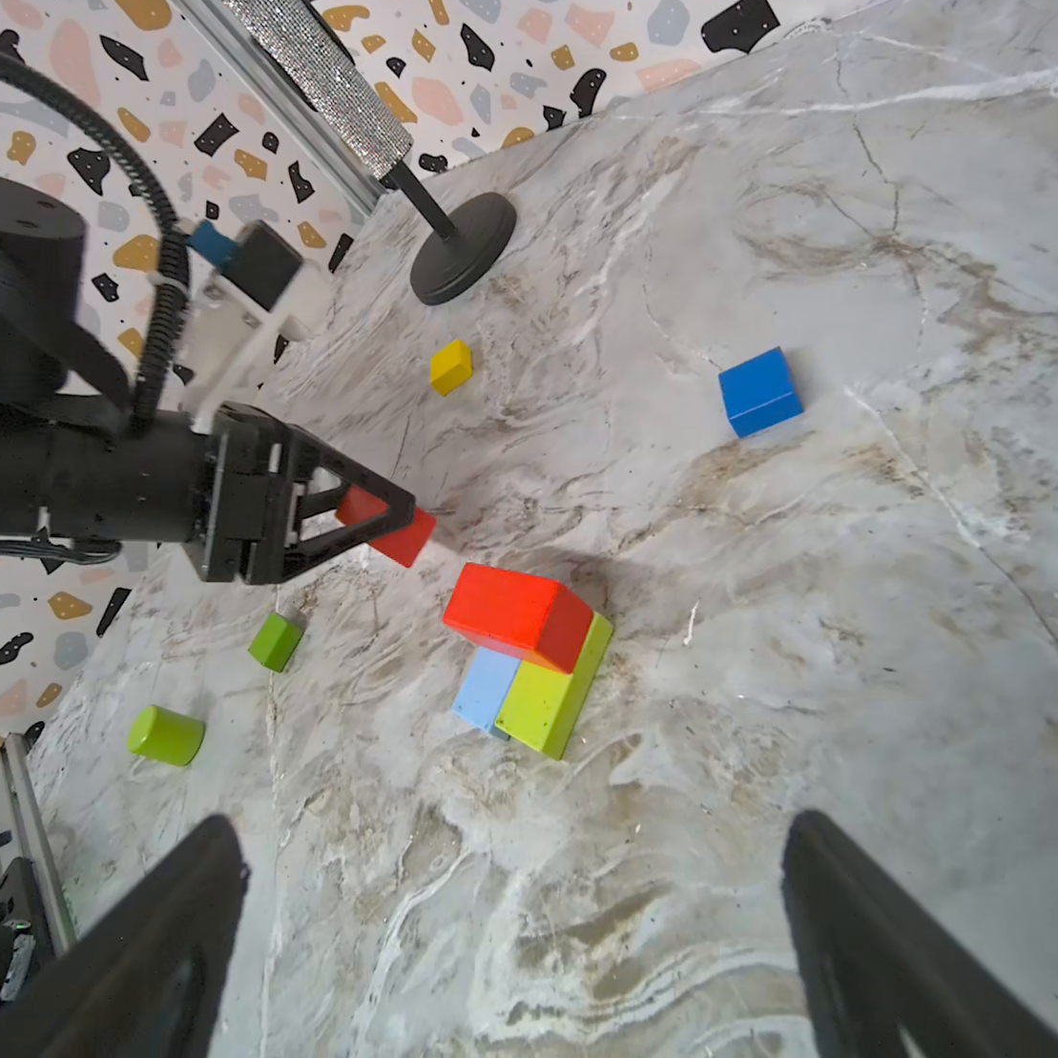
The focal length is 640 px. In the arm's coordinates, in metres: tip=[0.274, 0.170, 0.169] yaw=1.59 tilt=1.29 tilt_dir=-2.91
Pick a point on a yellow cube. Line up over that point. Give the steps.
Yellow cube: at (537, 717)
Where the gripper would land: (817, 978)
Error right in the picture ≈ -0.083 m
Error up in the picture ≈ 0.091 m
Picture right, in the arm's axes = (cos(yaw), sin(yaw)) = (cos(1.59), sin(1.59)) = (-0.019, 1.000)
Picture up, in the arm's axes = (-sin(yaw), cos(yaw)) = (-1.000, -0.019)
Move = error right × picture right + error up × picture up = -0.083 × (-0.019, 1.000) + 0.091 × (-1.000, -0.019) = (-0.089, -0.085) m
Target = tip + move = (0.274, 0.170) + (-0.089, -0.085) = (0.185, 0.085) m
Distance to move = √((-0.089)² + (-0.085)²) = 0.123 m
Lined up before the move (within 0.02 m)? 0.123 ≥ 0.02, so no
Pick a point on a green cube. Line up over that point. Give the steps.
Green cube: at (276, 638)
Where the gripper would land: (817, 978)
Error right in the picture ≈ -0.289 m
Error up in the picture ≈ 0.197 m
Picture right, in the arm's axes = (cos(yaw), sin(yaw)) = (cos(1.59), sin(1.59)) = (-0.019, 1.000)
Picture up, in the arm's axes = (-sin(yaw), cos(yaw)) = (-1.000, -0.019)
Move = error right × picture right + error up × picture up = -0.289 × (-0.019, 1.000) + 0.197 × (-1.000, -0.019) = (-0.192, -0.293) m
Target = tip + move = (0.274, 0.170) + (-0.192, -0.293) = (0.082, -0.123) m
Distance to move = √((-0.192)² + (-0.293)²) = 0.350 m
Lined up before the move (within 0.02 m)? 0.350 ≥ 0.02, so no
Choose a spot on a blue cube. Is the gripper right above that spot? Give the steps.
Blue cube: at (759, 383)
Where the gripper would land: (817, 978)
Error right in the picture ≈ 0.047 m (as if seen from straight overhead; perspective puts the point's pixel left of the landing spot)
Error up in the picture ≈ 0.200 m
Picture right, in the arm's axes = (cos(yaw), sin(yaw)) = (cos(1.59), sin(1.59)) = (-0.019, 1.000)
Picture up, in the arm's axes = (-sin(yaw), cos(yaw)) = (-1.000, -0.019)
Move = error right × picture right + error up × picture up = 0.047 × (-0.019, 1.000) + 0.200 × (-1.000, -0.019) = (-0.201, 0.043) m
Target = tip + move = (0.274, 0.170) + (-0.201, 0.043) = (0.073, 0.213) m
Distance to move = √((-0.201)² + 0.043²) = 0.206 m
Lined up (within 0.02 m)? 0.206 ≥ 0.02, so no
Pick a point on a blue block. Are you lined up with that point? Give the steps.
Blue block: at (492, 670)
Where the gripper would land: (817, 978)
Error right in the picture ≈ -0.107 m
Error up in the picture ≈ 0.118 m
Picture right, in the arm's axes = (cos(yaw), sin(yaw)) = (cos(1.59), sin(1.59)) = (-0.019, 1.000)
Picture up, in the arm's axes = (-sin(yaw), cos(yaw)) = (-1.000, -0.019)
Move = error right × picture right + error up × picture up = -0.107 × (-0.019, 1.000) + 0.118 × (-1.000, -0.019) = (-0.116, -0.109) m
Target = tip + move = (0.274, 0.170) + (-0.116, -0.109) = (0.158, 0.061) m
Distance to move = √((-0.116)² + (-0.109)²) = 0.159 m
Lined up (within 0.02 m)? 0.159 ≥ 0.02, so no
